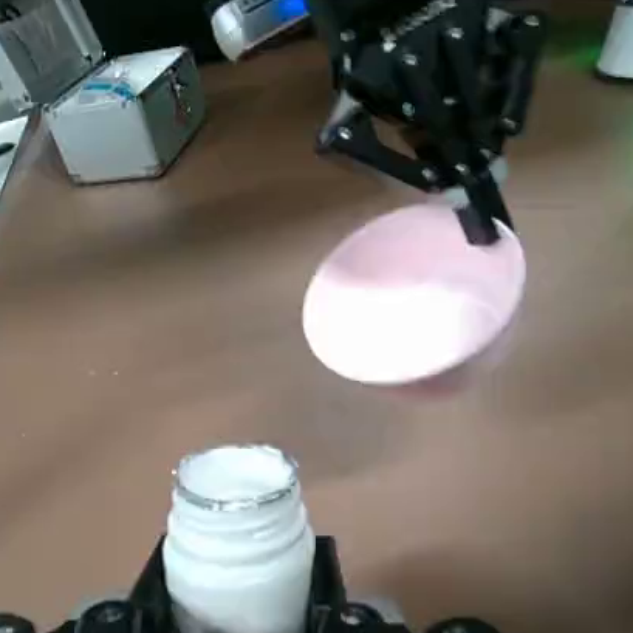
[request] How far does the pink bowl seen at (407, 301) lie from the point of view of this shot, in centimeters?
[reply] About 34.7 cm
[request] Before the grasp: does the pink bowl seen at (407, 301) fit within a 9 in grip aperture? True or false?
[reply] True
